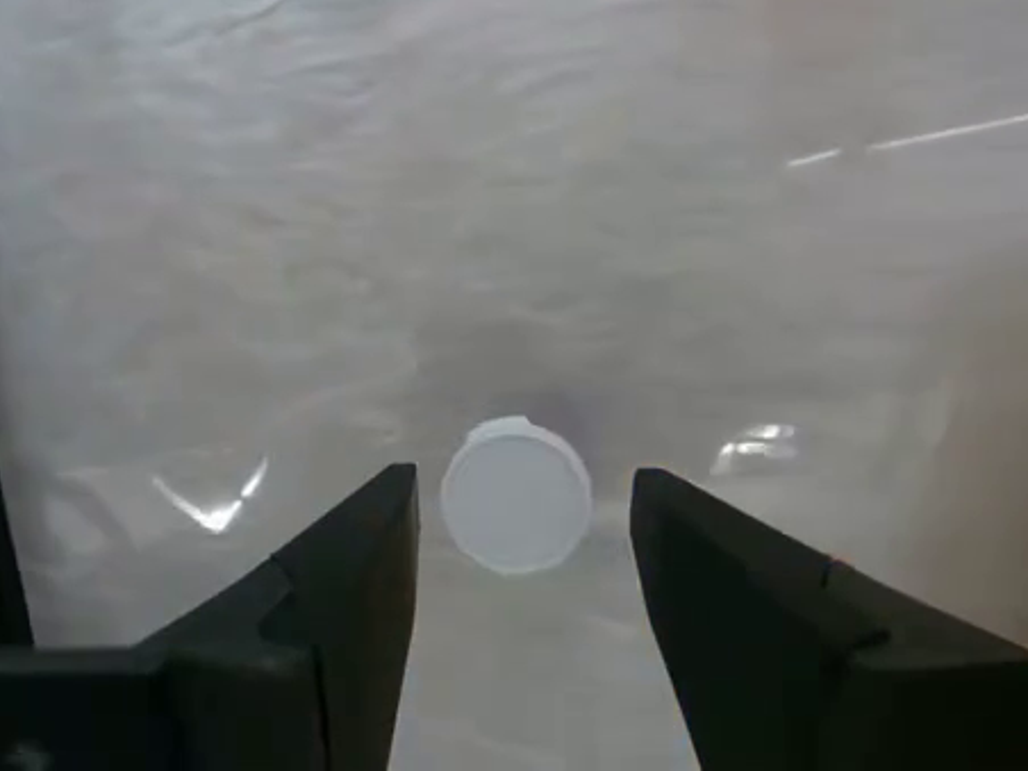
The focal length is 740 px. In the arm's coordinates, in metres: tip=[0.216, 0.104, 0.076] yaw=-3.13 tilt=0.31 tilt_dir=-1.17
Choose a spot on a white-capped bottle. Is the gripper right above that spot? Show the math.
White-capped bottle: pixel (512, 494)
Spot straight below the gripper: (534, 462)
Offset right in the picture ≈ -0.004 m
Offset up in the picture ≈ -0.006 m
Picture right, in the arm's axes = (cos(yaw), sin(yaw)) = (cos(-3.13), sin(-3.13)) = (-1.000, -0.012)
Picture up, in the arm's axes = (-sin(yaw), cos(yaw)) = (0.012, -1.000)
Move = offset right · picture right + offset up · picture up = -0.004 · (-1.000, -0.012) + (-0.006) · (0.012, -1.000) = (0.004, 0.006) m
New position = tip + move = (0.216, 0.104) + (0.004, 0.006) = (0.220, 0.110) m
Length of the move = √(0.004² + 0.006²) = 0.007 m
Lined up (within 0.02 m)? 0.007 < 0.02, so yes
